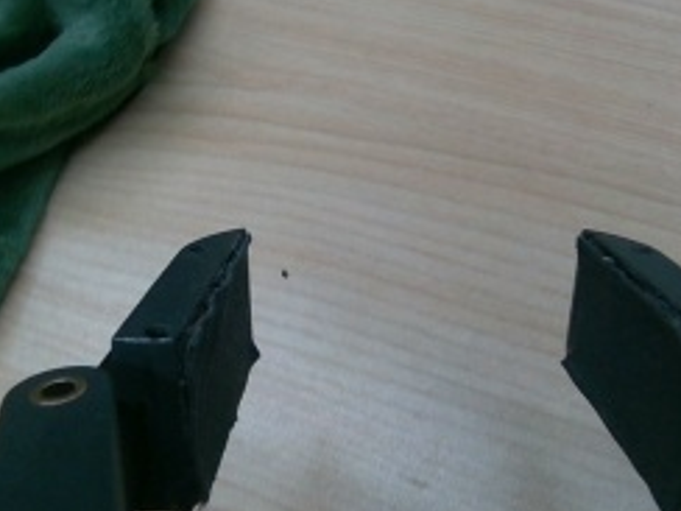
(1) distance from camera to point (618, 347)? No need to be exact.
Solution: About 9 cm from the camera.
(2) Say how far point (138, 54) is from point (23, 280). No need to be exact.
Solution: ~7 cm
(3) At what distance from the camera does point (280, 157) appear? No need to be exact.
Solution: 18 cm, roughly.
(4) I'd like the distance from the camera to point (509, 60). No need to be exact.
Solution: Maybe 20 cm.
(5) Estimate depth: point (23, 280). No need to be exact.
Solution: Roughly 17 cm.
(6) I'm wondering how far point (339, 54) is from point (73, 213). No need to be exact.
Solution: It comes to 10 cm.
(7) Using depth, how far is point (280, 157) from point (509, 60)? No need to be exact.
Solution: Roughly 8 cm in a straight line.
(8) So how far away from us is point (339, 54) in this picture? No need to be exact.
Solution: That's 21 cm.
